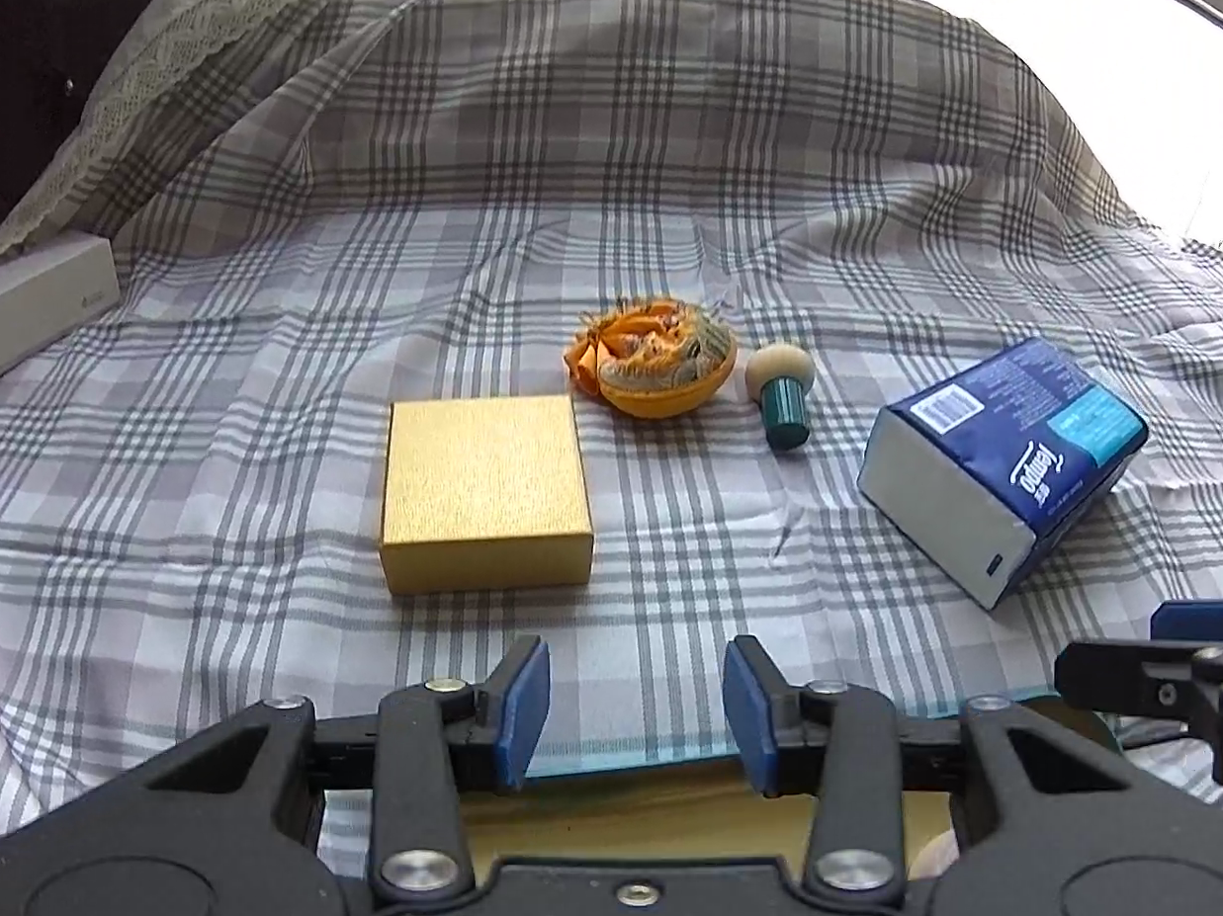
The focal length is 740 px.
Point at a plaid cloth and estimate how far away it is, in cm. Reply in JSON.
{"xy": [389, 196], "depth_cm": 56.0}
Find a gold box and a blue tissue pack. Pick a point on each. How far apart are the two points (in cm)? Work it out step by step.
Gold box: pixel (482, 499), depth ≈ 30.1 cm
Blue tissue pack: pixel (988, 463), depth ≈ 31.5 cm
Gap in the image plane ≈ 22.6 cm
Depth gap = 31.5 - 30.1 = 1.4 cm
Distance = sqrt(gap in the image plane^2 + depth gap^2) = sqrt(22.6^2 + 1.4^2) = 22.6 cm
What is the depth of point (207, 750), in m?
0.08
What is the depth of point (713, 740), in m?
0.28
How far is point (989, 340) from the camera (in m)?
0.49
